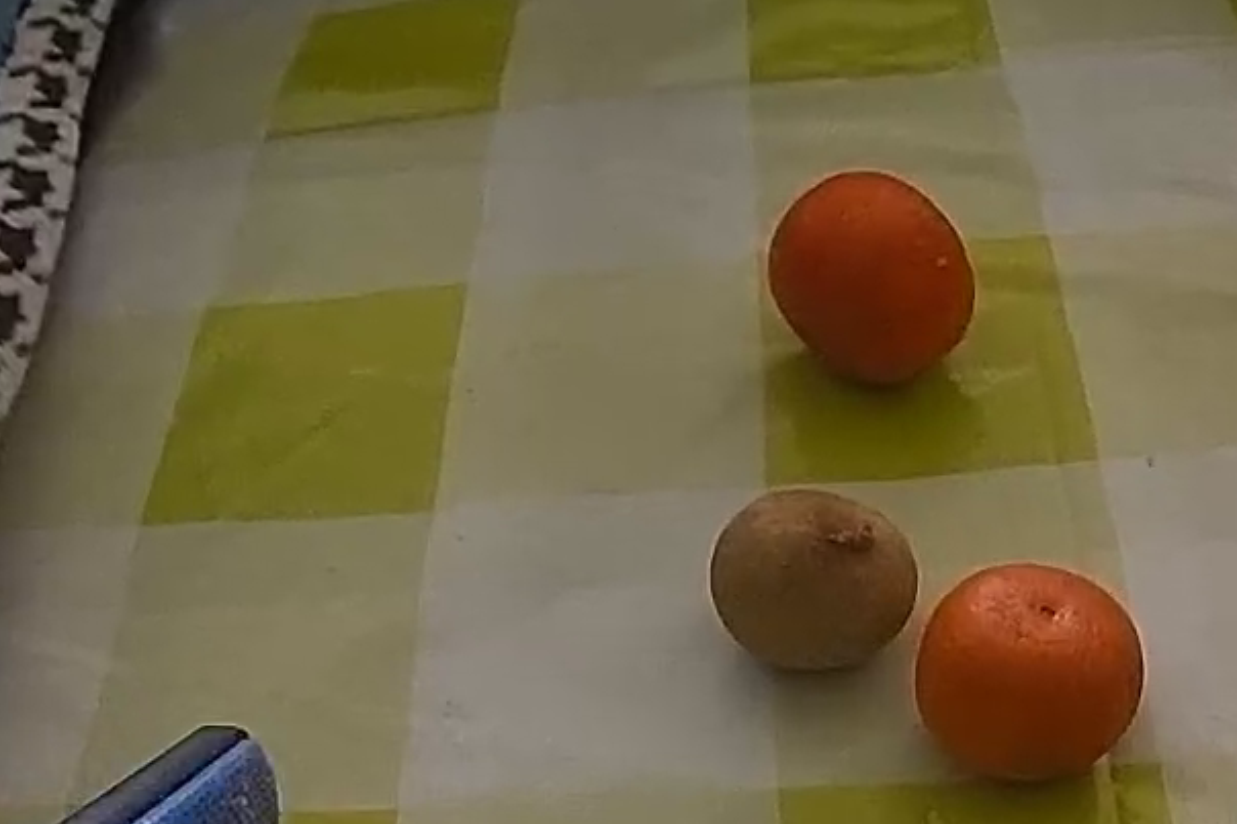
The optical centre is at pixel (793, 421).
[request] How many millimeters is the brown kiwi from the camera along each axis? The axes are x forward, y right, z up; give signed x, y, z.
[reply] (215, 6, -25)
